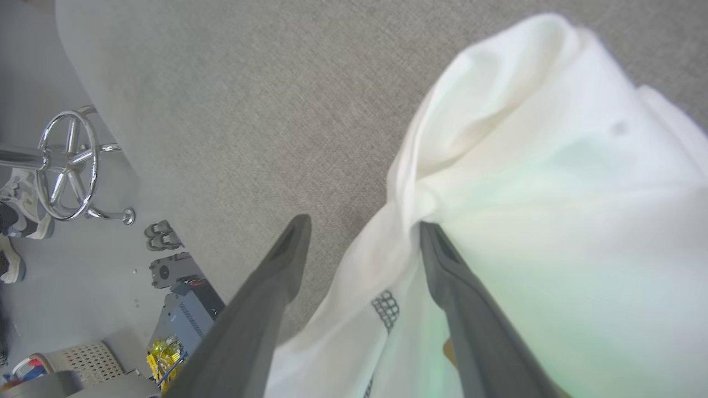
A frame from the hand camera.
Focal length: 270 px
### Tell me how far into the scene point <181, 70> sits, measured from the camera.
roughly 18.5 cm

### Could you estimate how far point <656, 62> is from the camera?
roughly 9.3 cm

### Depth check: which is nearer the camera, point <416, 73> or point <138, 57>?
point <416, 73>

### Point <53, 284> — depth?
roughly 105.5 cm

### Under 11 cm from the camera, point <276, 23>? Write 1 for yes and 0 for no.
0

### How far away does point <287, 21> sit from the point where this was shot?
roughly 15.2 cm

